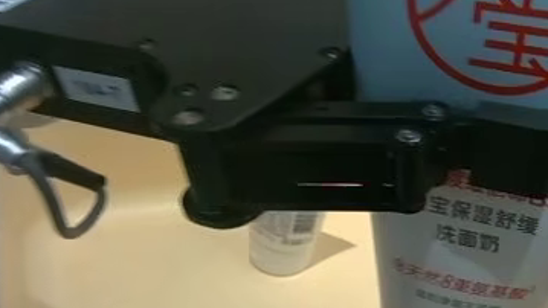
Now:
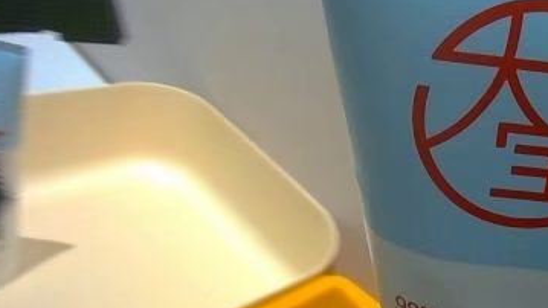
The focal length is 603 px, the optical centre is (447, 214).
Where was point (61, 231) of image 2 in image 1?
[350, 231]
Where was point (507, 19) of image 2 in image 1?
moved
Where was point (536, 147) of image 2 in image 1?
moved
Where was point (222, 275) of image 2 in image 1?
hidden
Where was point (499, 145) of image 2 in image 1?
moved
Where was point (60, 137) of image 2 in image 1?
hidden
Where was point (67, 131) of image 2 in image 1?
hidden
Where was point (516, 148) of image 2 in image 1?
moved
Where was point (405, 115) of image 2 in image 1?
moved
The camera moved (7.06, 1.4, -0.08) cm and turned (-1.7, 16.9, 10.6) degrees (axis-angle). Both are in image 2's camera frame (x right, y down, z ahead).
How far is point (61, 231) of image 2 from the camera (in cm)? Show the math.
Match in image 1: (350, 231)
Lens distortion: small
Without the rotation = (350, 231) rotated by (1.7, -16.9, -10.6) degrees = (157, 251)
Parallax in x = 157 - 61 = 96 px
Pixels from centre = 157 - 447 = -290 px
Depth = (focal length × move right - pixels from centre × move ahead) / parallax = (603 × 7.06 - (-290) × (-0.08)) / 96 = (4257.18 - 23.2) / 96 = 4233.98 / 96 = 44.1 cm
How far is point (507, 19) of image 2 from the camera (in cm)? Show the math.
Match in image 1: it moved, so can't triangulate
Depth ≈ 8.3 cm
